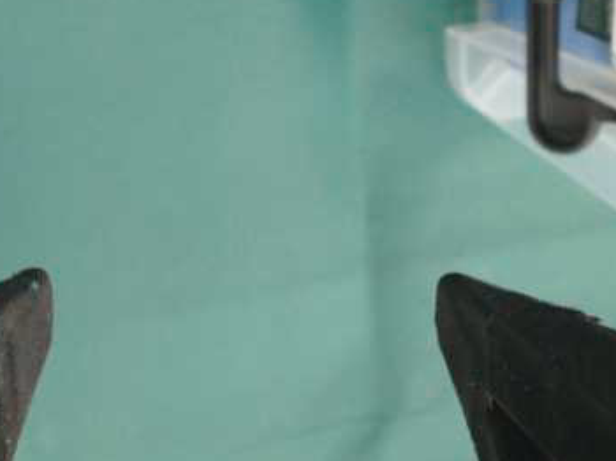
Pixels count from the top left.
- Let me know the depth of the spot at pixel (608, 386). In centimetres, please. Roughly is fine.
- 11 centimetres
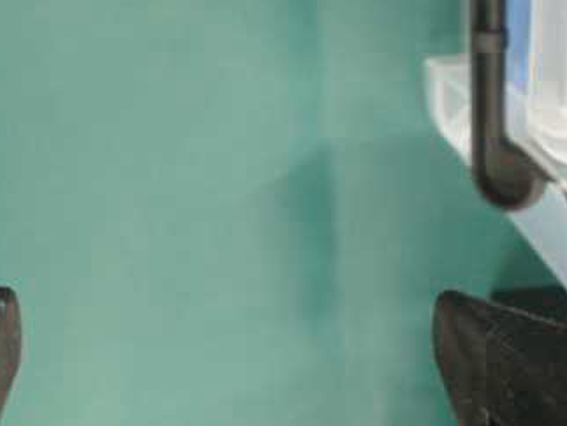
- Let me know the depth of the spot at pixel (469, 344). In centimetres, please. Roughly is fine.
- 14 centimetres
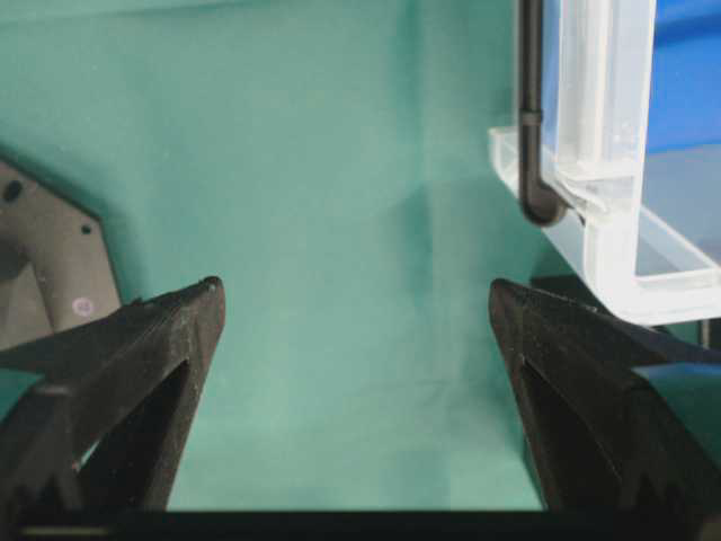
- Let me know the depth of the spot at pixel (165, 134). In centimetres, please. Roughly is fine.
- 38 centimetres
